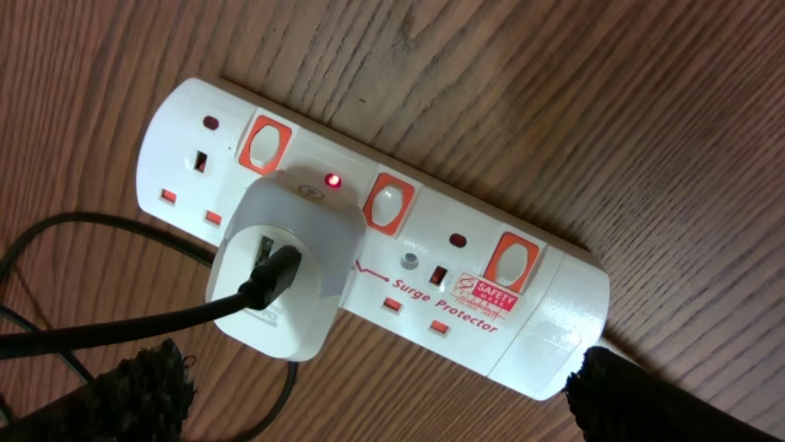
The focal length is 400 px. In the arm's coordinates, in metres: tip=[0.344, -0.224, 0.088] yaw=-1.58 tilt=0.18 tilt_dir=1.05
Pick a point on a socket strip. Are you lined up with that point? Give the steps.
Socket strip: at (467, 281)
Spot straight below the gripper: (415, 251)
Gap right in the image ≈ 0.021 m
Gap up in the image ≈ -0.011 m
Image right, in the arm's axes = (cos(yaw), sin(yaw)) = (cos(-1.58), sin(-1.58)) = (-0.009, -1.000)
Image up, in the arm's axes = (-sin(yaw), cos(yaw)) = (1.000, -0.009)
Move = gap right × image right + gap up × image up = 0.021 × (-0.009, -1.000) + (-0.011) × (1.000, -0.009) = (-0.011, -0.021) m
Target = tip + move = (0.344, -0.224) + (-0.011, -0.021) = (0.333, -0.245) m
Length of the move = √((-0.011)² + (-0.021)²) = 0.024 m
Lined up (within 0.02 m)? 0.024 ≥ 0.02, so no
